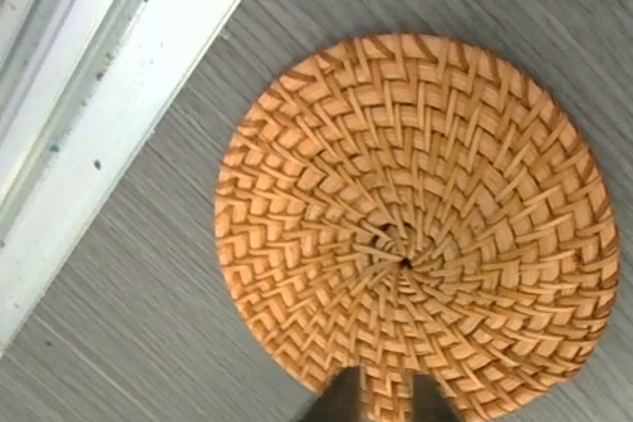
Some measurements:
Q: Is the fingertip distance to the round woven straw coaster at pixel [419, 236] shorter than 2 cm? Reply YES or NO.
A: NO
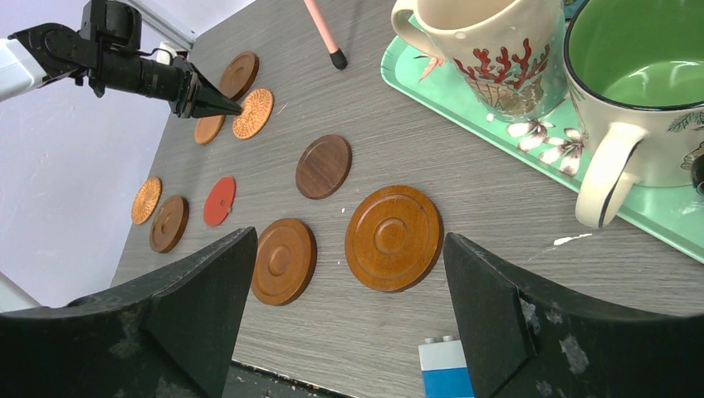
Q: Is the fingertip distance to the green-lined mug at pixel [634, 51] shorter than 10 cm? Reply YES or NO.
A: NO
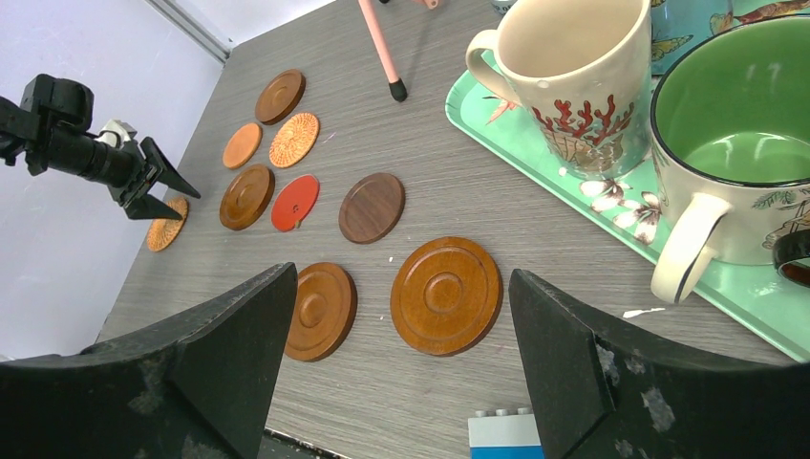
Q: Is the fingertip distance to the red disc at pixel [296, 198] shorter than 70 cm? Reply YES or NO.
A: YES
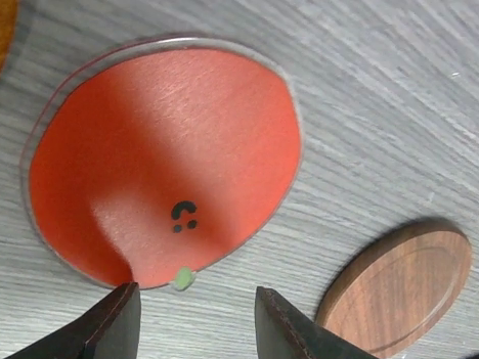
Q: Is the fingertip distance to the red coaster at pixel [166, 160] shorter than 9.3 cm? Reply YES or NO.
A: YES
